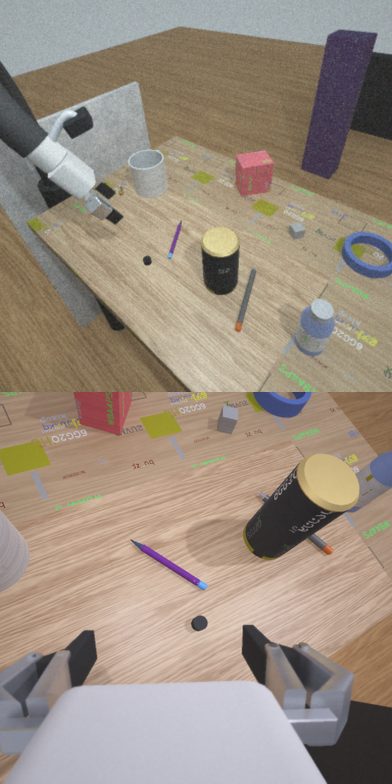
Q1. i need the depth for the bottle located at 388,471
A1. The bottle located at 388,471 sits about 34.4 centimeters away.

Q2. Who is nearer to the camera, the block located at 227,420 or the pen located at 171,565?
A2. That would be the pen.

Q3. Roughly how far is the block located at 227,420 from the spot at 115,433 in the actual scene?
A3. Estimated: 17.2 centimeters.

Q4. When you look at this picture and think about how far things are from the camera, which would you say is nearer, the cap located at 199,623 or the spot at 115,433?
A4. The cap located at 199,623 is the nearer one.

Q5. Depth check: is the can located at 301,506 in front of the spot at 378,673 from the camera's point of view?
A5. Yes

